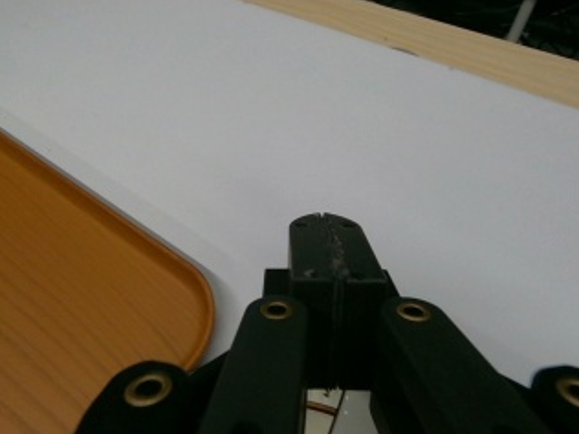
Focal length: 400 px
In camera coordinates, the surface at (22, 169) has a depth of 0.251 m.
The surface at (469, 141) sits 0.254 m from the camera.
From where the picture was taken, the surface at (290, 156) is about 0.252 m away.
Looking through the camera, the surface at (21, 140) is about 0.270 m away.
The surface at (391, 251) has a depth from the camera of 0.210 m.
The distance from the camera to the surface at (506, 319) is 0.187 m.
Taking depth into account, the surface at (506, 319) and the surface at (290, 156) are 0.148 m apart.
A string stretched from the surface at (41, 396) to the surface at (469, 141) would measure 0.269 m.
